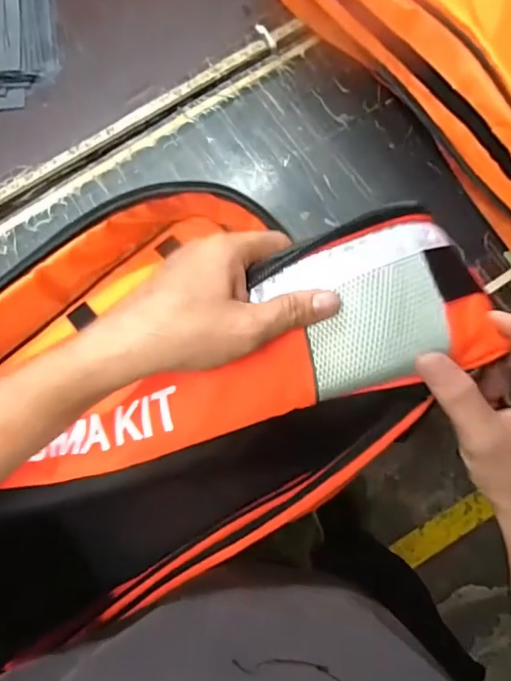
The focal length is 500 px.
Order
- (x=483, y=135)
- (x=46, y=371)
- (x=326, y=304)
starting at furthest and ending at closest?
1. (x=483, y=135)
2. (x=326, y=304)
3. (x=46, y=371)

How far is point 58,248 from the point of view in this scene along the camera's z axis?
67.1 cm

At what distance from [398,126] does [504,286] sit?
30.2cm

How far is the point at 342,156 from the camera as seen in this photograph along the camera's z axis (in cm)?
83.4

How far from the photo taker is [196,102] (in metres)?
0.84

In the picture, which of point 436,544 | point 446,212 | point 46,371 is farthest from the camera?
point 436,544

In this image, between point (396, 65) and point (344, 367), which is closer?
point (344, 367)

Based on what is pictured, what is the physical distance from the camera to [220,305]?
0.960ft

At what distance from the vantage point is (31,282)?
66.5 cm

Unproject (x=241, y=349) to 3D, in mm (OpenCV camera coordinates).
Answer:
(-10, 5, 296)

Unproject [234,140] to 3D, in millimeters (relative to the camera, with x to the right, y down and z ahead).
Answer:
(-38, -323, 826)

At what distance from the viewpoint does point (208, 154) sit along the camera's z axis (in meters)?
0.82

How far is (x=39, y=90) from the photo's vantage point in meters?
0.81

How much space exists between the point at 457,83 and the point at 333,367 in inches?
19.12

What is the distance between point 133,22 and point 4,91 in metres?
0.25

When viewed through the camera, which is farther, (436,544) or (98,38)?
(436,544)

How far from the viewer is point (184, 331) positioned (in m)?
0.29

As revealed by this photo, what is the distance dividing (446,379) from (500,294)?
532mm

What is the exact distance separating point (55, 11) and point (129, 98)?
211mm

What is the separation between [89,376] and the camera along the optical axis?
27.9 cm

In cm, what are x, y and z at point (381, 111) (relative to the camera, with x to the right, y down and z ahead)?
(19.6, -36.7, 84.5)

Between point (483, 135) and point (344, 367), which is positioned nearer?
point (344, 367)

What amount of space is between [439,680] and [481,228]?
26.22 inches
